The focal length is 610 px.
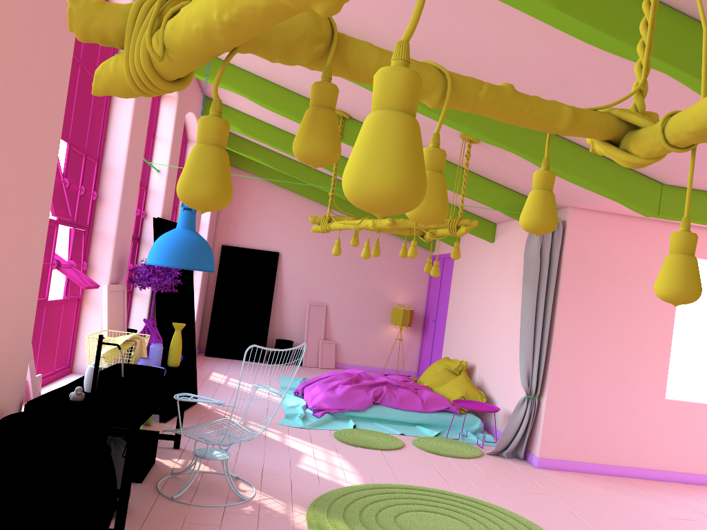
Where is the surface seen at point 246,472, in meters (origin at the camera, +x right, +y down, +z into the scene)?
(-0.94, 1.75, 5.34)

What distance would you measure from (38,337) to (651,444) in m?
6.37

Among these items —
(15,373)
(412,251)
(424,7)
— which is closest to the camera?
(15,373)

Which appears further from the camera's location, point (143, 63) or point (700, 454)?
point (700, 454)

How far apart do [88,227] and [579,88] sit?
3.91 m

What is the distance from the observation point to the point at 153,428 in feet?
20.7

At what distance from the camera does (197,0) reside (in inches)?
41.0

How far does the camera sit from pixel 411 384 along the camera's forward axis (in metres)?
8.78

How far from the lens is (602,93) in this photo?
4.10 m

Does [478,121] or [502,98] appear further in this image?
[478,121]

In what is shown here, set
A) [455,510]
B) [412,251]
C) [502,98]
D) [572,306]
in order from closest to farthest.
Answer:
[502,98] → [455,510] → [412,251] → [572,306]

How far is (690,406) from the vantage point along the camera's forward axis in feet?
23.0

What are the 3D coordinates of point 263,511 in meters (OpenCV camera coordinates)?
(-0.66, 1.76, 4.50)

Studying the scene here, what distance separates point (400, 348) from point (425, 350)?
0.60m

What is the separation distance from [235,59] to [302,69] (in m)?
0.96

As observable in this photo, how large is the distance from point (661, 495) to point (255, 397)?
16.7 ft

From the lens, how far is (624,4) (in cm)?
297

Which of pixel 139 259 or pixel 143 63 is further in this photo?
pixel 139 259

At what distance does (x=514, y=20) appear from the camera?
3.67 metres

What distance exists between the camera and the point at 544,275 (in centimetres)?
687

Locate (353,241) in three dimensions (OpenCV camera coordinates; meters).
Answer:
(0.00, -0.34, 6.82)

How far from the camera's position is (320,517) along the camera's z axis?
439 cm

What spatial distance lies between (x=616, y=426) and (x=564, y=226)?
2332 mm
